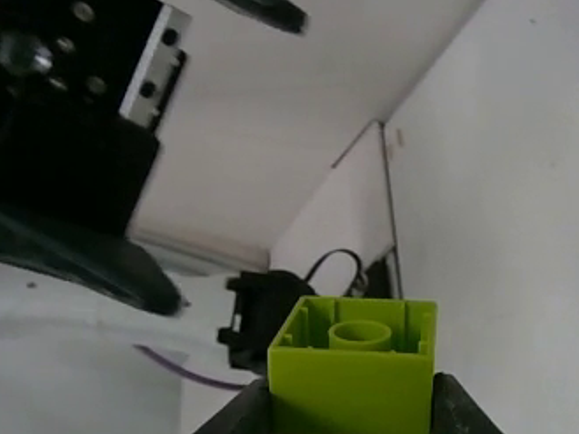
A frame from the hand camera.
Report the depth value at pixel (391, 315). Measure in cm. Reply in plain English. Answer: Close to 15.3 centimetres.
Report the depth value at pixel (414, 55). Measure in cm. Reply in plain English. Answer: Close to 73.9 centimetres.
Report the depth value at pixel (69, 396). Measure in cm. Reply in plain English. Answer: Close to 123.6 centimetres.
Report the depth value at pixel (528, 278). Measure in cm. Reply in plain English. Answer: Close to 48.2 centimetres.
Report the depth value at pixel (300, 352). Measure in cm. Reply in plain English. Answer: Close to 13.2 centimetres.
